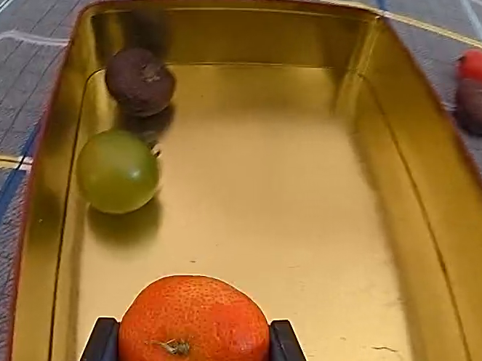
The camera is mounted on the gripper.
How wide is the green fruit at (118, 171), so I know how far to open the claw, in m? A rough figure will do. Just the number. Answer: 0.03
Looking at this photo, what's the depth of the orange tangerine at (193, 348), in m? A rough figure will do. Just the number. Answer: 0.11
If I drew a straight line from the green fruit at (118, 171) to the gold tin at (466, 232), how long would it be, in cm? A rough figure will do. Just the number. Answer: 15
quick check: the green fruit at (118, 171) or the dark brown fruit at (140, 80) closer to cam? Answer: green fruit
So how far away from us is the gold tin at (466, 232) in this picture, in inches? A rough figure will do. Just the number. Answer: 7
